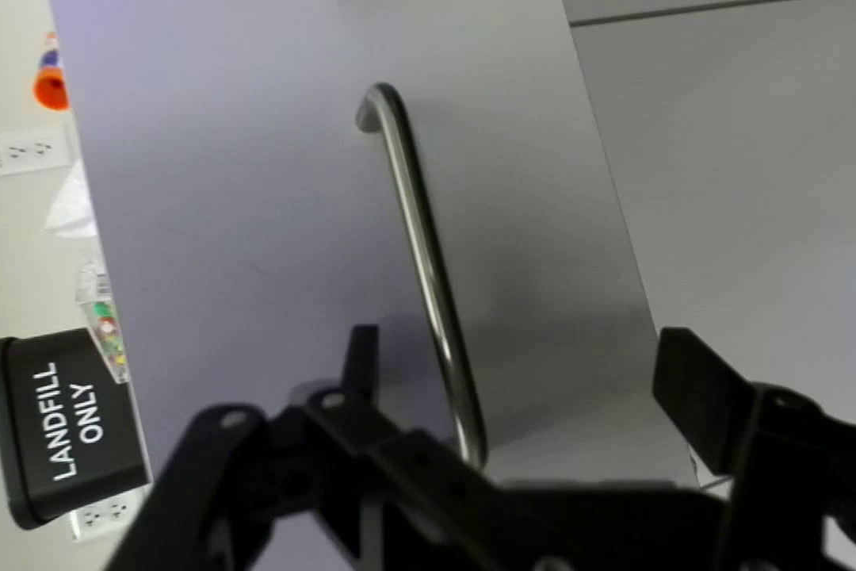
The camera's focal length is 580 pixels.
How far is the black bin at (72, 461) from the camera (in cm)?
57.0
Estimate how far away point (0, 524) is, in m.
0.899
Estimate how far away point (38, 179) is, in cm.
97.0
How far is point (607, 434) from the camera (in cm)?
18.4
